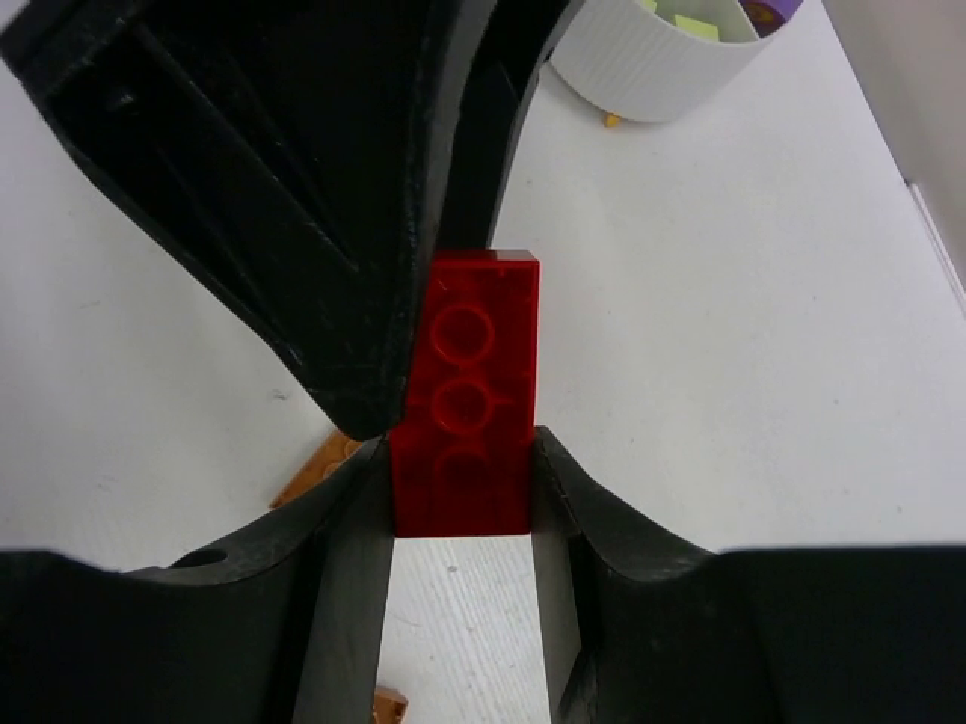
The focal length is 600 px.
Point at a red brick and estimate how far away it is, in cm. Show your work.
Location: (462, 392)
Opposite edges: (458, 536), (469, 252)
Size in the image = √((469 - 458)² + (536 - 252)²) = 284 px
Actual size ≈ 6.4 cm
Distance = focal length × actual size / size in the image = 600 × 6.4 / 284 = 13.5 cm
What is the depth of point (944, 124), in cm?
48.8
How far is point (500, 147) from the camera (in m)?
0.143
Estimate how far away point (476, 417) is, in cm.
12.7
